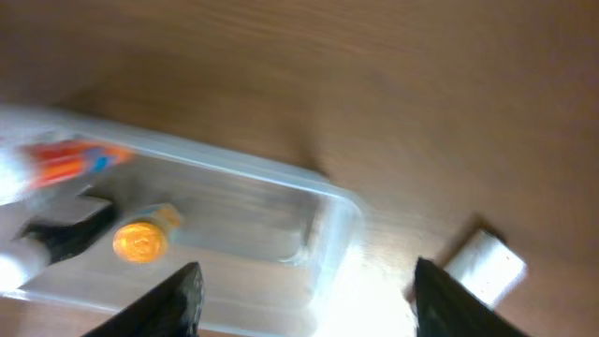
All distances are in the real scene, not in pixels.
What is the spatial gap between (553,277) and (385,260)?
0.701 ft

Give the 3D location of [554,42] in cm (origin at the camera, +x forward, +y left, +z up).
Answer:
(31.2, -26.7, 12.9)

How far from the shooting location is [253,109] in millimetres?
301

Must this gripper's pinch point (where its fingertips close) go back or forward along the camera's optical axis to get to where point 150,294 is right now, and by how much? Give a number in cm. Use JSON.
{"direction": "back", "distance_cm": 2.3}

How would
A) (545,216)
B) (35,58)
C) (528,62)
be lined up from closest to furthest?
(35,58) < (528,62) < (545,216)

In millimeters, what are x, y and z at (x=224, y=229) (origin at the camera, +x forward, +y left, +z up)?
(324, 77, -67)

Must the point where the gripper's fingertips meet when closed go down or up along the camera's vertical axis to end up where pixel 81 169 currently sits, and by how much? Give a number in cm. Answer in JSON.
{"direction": "up", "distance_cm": 3.3}

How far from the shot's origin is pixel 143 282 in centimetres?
33.0

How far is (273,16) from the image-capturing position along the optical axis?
0.939 ft

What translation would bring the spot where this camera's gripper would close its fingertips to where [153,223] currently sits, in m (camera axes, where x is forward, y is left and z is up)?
(0.178, 0.128, -0.016)

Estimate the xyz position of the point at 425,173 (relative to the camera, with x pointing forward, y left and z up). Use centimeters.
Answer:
(32.8, -13.9, -0.7)

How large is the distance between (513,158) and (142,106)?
39.4 cm

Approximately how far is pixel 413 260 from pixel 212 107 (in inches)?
10.89

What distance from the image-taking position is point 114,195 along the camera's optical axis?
30.9cm

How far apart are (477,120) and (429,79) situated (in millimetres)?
71

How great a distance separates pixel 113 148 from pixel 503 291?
1.467ft

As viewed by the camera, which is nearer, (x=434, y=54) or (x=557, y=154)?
(x=434, y=54)

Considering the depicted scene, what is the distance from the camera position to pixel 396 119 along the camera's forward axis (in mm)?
315

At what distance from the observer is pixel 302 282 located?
342mm

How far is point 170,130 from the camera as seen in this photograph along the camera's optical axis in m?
0.300

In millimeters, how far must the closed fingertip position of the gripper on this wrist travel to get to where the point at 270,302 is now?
279

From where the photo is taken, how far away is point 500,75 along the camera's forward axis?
0.315m

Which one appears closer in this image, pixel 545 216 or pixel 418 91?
pixel 418 91

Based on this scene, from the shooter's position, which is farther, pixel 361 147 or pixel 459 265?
pixel 459 265

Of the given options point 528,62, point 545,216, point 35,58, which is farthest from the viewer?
point 545,216

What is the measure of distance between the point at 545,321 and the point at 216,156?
0.446 meters

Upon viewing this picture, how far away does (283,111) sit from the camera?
0.304 metres
